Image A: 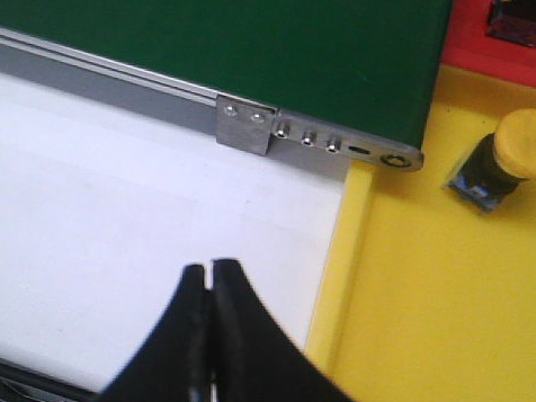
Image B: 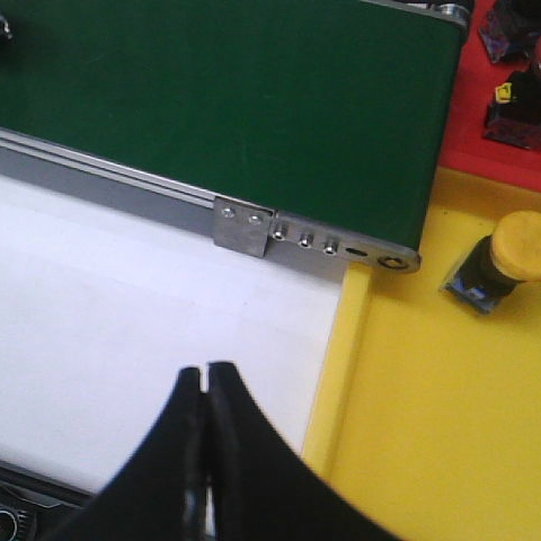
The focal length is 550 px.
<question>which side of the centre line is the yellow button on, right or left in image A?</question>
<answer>right</answer>
